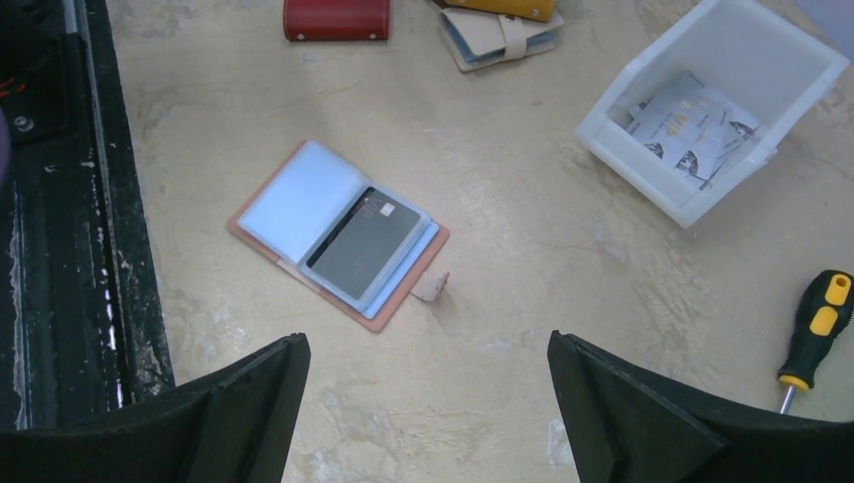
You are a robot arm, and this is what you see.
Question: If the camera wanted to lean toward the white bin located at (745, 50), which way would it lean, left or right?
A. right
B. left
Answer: A. right

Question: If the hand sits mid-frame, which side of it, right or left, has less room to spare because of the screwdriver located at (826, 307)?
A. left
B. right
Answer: B. right

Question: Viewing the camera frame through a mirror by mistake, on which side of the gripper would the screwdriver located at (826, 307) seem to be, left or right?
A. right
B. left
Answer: B. left

